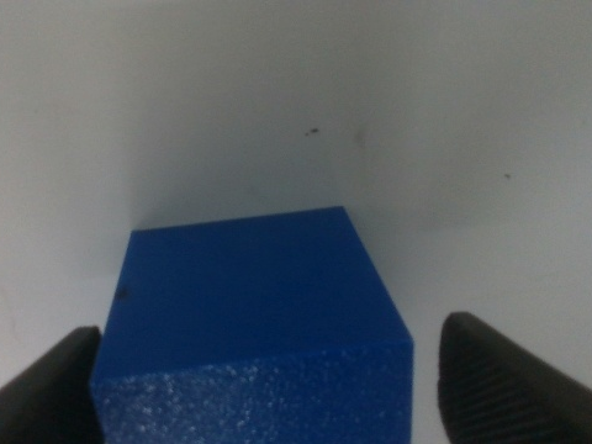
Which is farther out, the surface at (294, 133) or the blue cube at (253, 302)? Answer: The surface at (294, 133)
